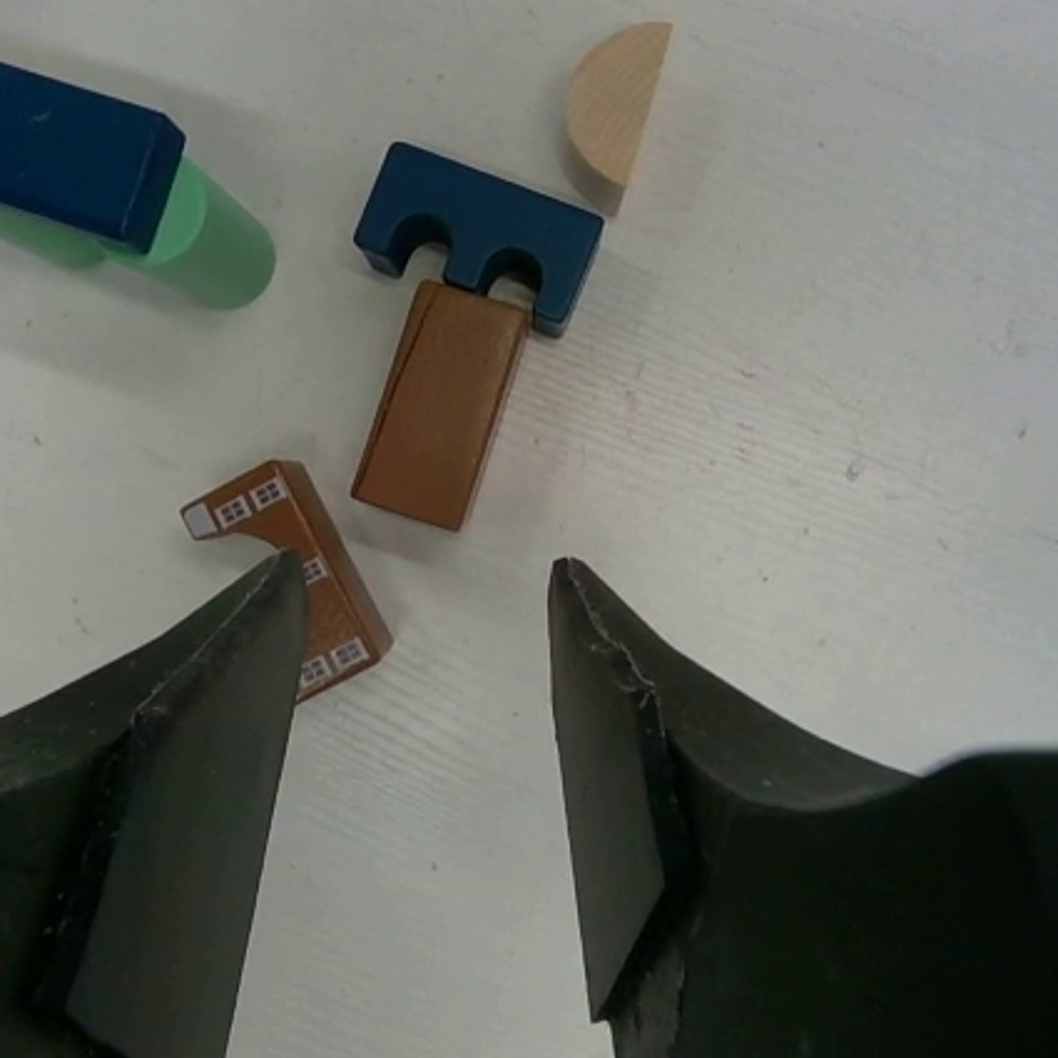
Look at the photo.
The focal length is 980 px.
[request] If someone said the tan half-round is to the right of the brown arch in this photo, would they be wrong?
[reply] No.
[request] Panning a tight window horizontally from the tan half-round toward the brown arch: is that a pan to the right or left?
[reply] Left.
